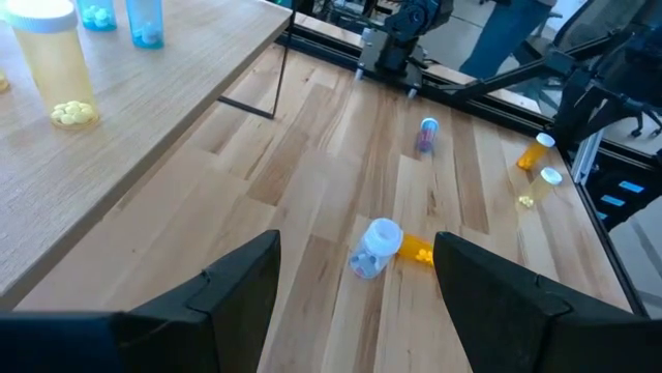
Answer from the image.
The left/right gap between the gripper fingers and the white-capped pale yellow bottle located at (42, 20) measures 13.8 cm left.
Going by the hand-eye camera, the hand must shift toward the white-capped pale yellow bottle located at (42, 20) up.
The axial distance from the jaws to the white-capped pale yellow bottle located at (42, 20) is 6.6 cm.
